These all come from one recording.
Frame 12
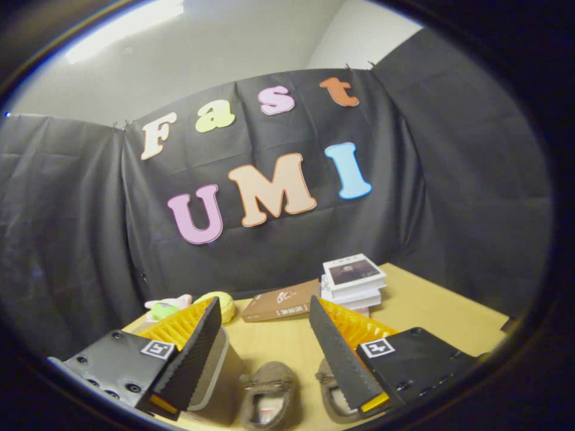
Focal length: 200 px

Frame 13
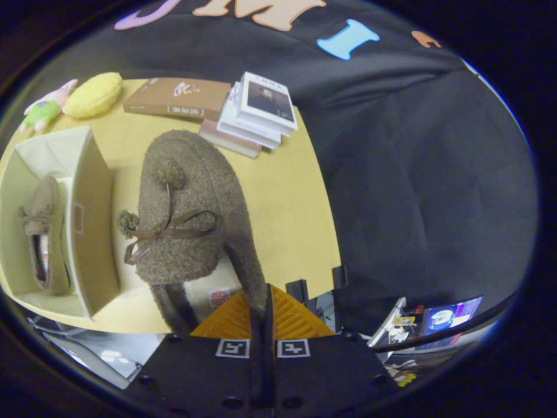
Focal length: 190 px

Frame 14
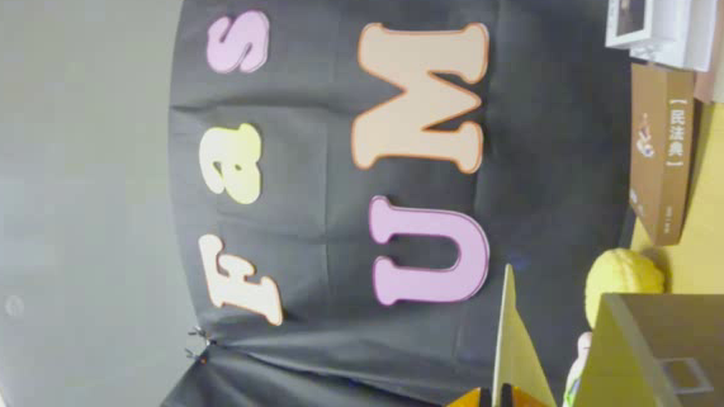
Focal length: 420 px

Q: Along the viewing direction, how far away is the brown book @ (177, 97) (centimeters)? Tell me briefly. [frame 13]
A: The brown book @ (177, 97) sits about 34.5 centimeters away.
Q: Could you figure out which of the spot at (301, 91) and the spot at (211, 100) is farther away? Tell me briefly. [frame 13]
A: The spot at (301, 91).
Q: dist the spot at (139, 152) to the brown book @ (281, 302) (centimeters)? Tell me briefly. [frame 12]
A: 122.1 centimeters or so.
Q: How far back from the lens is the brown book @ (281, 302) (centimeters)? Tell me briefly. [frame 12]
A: Somewhere near 55.0 centimeters.
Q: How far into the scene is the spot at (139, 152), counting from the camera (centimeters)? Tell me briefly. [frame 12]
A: It's 89.4 centimeters away.
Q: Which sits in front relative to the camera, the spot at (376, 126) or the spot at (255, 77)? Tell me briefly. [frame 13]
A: Going with the spot at (255, 77).
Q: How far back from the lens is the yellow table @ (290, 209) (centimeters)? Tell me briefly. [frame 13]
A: Estimated at 50.1 centimeters.
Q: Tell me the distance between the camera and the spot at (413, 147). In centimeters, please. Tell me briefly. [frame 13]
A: About 68.5 centimeters from the camera.
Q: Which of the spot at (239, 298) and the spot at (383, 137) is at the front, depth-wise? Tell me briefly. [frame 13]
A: The spot at (239, 298) is in front.
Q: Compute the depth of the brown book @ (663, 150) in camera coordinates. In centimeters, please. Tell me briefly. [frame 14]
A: Close to 41.8 centimeters.
